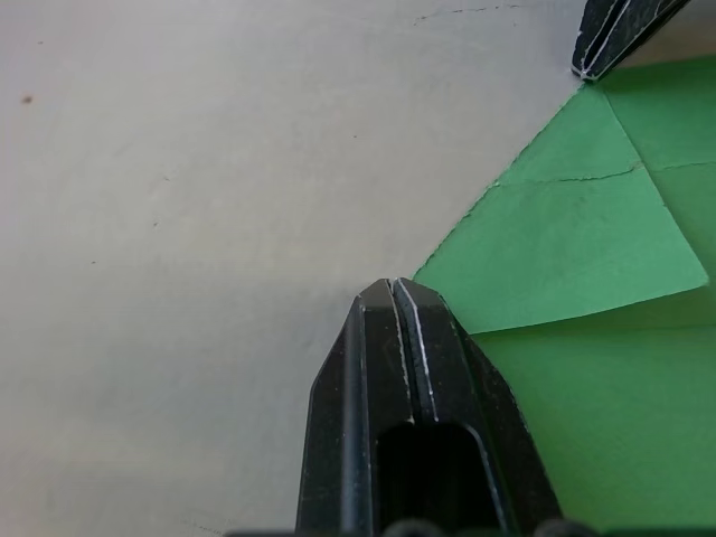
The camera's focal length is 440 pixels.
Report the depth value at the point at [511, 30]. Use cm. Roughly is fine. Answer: 12
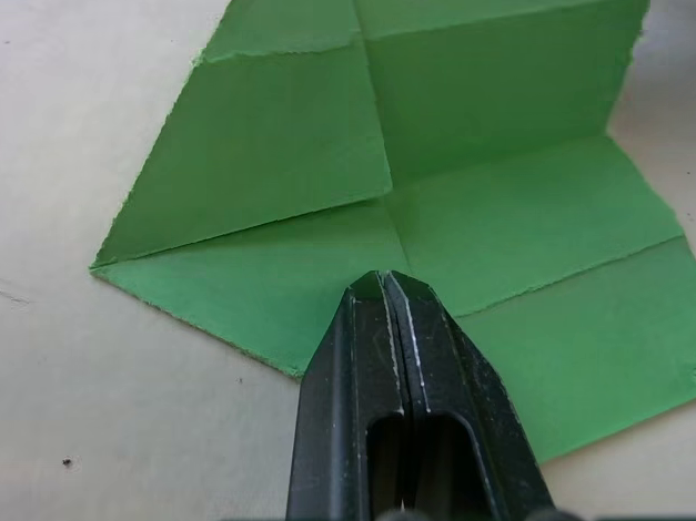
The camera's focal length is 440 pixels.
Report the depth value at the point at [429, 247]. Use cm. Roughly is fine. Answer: 11
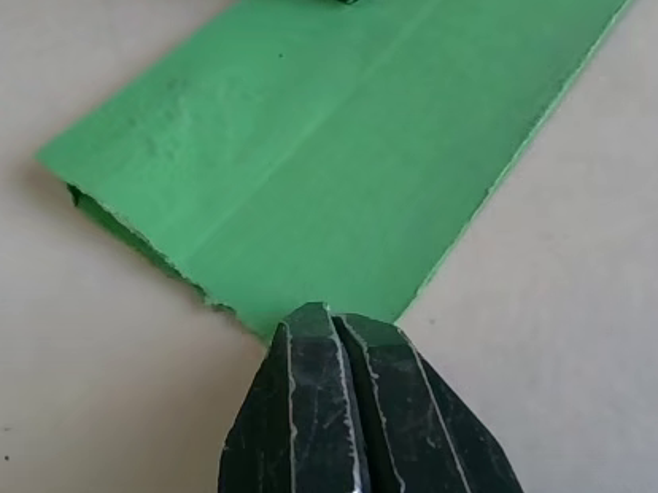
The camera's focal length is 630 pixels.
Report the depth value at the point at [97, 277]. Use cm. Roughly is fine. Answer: 11
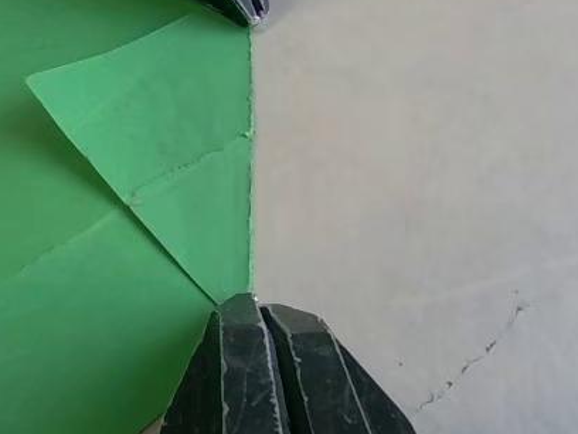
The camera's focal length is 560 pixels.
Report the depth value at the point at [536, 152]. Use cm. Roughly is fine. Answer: 12
